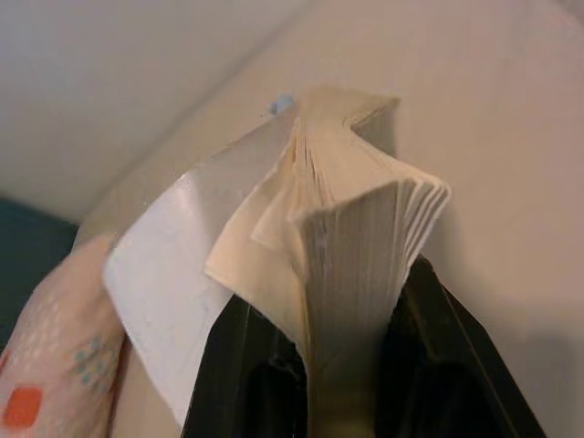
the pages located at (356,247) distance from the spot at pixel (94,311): 630 mm.
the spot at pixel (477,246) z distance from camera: 323 mm.
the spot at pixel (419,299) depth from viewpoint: 64 mm.
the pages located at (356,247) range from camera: 62 mm.
